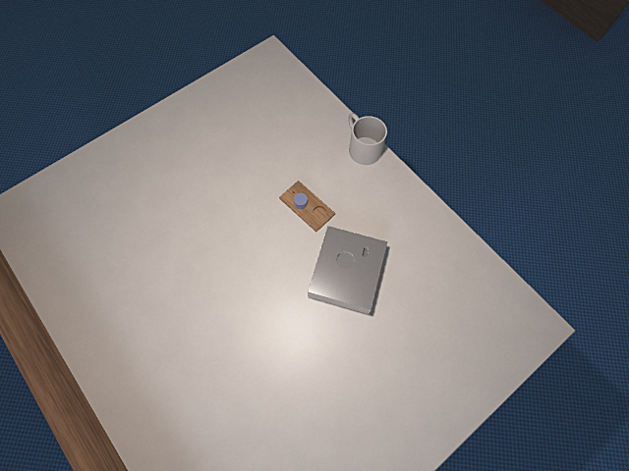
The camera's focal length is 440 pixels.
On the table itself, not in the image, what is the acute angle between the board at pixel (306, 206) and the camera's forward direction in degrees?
Approximately 47 degrees
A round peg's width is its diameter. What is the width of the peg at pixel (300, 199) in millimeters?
Approximately 29 mm
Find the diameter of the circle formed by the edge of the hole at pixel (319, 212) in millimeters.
Approximately 29 mm
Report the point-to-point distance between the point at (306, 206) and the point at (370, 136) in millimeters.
Approximately 230 mm
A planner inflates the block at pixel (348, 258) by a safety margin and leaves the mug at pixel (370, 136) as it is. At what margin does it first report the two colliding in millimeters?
Approximately 182 mm
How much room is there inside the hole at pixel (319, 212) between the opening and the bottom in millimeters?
Approximately 7 mm
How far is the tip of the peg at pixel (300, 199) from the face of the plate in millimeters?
Approximately 19 mm
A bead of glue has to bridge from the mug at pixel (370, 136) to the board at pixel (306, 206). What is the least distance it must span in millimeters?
Approximately 127 mm
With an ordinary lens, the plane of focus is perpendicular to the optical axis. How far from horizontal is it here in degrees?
Approximately 22 degrees
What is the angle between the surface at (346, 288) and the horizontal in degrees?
Approximately 0 degrees
